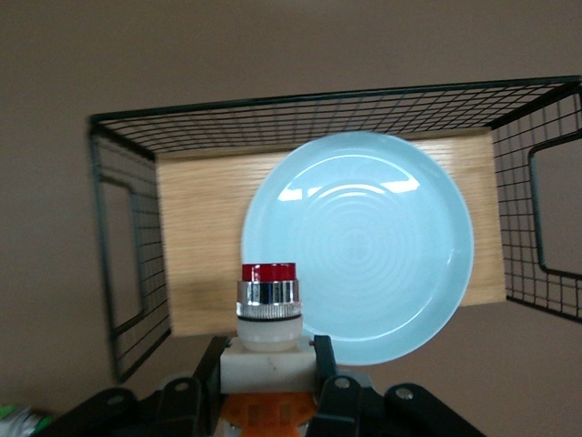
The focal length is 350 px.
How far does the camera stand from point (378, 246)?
0.939 feet

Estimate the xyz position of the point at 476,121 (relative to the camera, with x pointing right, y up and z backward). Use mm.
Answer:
(152, 84, -290)

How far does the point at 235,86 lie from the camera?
446 millimetres

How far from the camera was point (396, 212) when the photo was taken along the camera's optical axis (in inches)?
11.30

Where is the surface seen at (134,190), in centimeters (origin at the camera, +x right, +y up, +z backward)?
(-19.8, 3.9, -43.6)

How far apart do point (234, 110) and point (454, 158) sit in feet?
0.63

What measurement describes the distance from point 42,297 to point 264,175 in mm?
355

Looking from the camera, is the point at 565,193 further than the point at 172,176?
Yes

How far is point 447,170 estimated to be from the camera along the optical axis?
0.30 m

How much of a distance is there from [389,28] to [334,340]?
39.5 cm

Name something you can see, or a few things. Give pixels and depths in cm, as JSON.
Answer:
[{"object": "button", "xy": [269, 314], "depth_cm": 13.7}]

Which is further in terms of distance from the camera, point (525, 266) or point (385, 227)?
point (525, 266)

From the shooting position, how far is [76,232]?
44.0 centimetres

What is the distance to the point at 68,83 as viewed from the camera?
43.6 cm

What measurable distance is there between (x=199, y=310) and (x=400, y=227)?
177 millimetres

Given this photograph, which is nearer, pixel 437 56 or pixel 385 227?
pixel 385 227

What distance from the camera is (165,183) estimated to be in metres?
0.28

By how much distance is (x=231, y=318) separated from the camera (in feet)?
0.94
